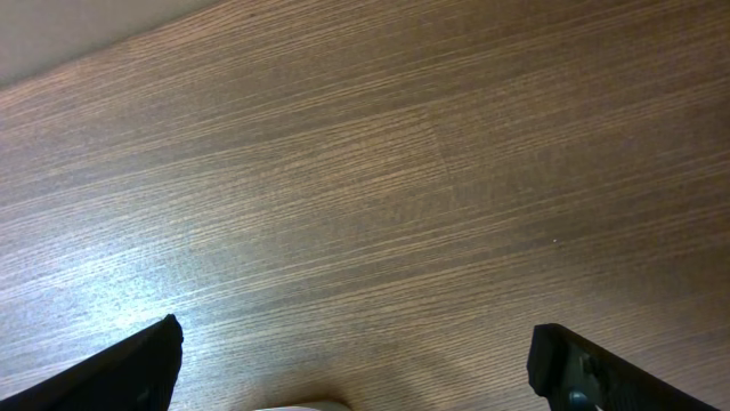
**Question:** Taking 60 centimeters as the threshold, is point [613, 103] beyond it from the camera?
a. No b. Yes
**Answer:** a.

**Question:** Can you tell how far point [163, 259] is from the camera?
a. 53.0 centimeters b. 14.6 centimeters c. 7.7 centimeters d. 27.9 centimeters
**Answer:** d.

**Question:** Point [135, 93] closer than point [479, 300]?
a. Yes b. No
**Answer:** b.

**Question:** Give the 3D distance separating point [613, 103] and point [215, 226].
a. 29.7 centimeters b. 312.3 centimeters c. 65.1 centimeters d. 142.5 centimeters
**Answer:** a.

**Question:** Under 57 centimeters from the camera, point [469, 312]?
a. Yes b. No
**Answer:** a.

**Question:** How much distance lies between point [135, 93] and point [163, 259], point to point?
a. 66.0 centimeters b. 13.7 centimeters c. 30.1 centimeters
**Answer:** b.

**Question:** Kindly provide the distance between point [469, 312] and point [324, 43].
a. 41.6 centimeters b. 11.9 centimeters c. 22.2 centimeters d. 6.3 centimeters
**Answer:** c.

